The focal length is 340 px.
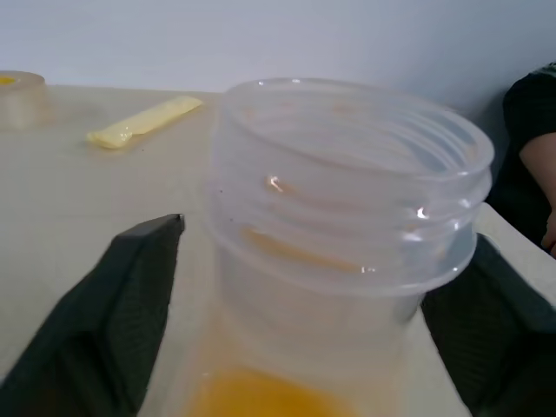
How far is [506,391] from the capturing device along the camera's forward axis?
2.50 inches

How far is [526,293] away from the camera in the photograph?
0.065 meters

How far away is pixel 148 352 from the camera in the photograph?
0.072 meters

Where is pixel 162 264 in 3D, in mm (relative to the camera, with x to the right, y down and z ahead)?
(-26, 13, 81)

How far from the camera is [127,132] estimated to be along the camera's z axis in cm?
37.8

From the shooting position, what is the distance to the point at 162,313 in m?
0.081

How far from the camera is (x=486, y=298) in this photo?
67 millimetres

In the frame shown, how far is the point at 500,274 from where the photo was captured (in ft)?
0.223

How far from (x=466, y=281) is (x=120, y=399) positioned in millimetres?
73

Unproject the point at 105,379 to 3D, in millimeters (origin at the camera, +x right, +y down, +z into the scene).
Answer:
(-30, 31, 61)

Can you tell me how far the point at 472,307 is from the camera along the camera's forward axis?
0.070m

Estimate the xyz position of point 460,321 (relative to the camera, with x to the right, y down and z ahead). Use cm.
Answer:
(4.0, 2.4, 7.3)

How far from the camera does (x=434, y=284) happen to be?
0.075 m

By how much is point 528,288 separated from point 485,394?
0.023 metres
